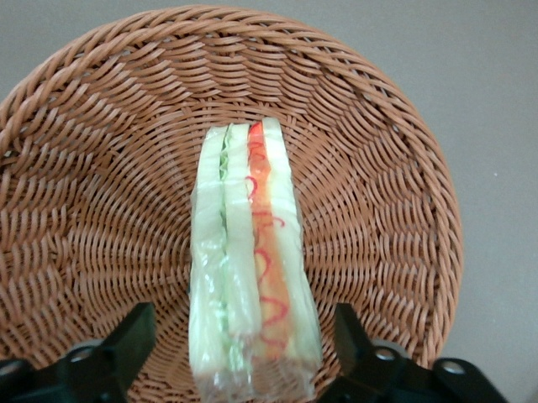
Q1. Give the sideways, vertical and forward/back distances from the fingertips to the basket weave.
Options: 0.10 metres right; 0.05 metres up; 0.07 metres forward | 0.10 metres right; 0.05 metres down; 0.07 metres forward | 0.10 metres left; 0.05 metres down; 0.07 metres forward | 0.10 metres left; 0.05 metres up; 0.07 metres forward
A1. 0.10 metres left; 0.05 metres up; 0.07 metres forward

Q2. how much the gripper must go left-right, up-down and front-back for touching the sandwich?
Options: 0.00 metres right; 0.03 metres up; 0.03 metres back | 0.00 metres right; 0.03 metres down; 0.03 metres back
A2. 0.00 metres right; 0.03 metres up; 0.03 metres back

